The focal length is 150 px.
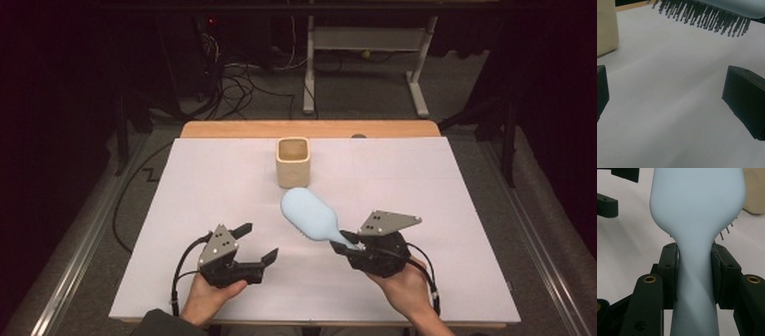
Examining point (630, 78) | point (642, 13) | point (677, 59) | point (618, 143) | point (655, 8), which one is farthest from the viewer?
point (655, 8)

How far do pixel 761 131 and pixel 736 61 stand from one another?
0.833 feet

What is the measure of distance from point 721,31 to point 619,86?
315 millimetres

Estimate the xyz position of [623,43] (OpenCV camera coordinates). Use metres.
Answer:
(-0.120, -0.085, 0.301)

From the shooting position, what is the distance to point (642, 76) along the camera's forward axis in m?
0.235

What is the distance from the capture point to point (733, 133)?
0.189 metres

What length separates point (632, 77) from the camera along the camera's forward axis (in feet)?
0.754

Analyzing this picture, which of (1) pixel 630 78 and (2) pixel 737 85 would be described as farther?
(1) pixel 630 78

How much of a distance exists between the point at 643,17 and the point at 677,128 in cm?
35.1

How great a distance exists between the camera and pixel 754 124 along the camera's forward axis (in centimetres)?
8.4

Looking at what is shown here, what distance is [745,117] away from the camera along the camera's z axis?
0.090m

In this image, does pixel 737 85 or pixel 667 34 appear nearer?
pixel 737 85

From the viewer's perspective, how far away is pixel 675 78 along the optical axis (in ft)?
0.806

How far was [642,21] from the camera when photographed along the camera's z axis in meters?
0.397

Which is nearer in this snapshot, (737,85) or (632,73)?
(737,85)

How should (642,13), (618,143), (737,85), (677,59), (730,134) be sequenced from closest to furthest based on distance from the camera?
1. (737,85)
2. (618,143)
3. (730,134)
4. (677,59)
5. (642,13)

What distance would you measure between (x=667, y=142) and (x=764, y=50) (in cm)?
31.9

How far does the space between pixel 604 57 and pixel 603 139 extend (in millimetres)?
158

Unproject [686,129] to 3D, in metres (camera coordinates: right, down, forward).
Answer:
(0.005, 0.053, 0.181)

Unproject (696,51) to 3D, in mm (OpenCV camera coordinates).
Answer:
(29, -67, 319)

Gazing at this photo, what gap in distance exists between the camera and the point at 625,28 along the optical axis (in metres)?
0.353

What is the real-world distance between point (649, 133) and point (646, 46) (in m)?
0.194

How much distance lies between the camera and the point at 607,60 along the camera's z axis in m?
0.249
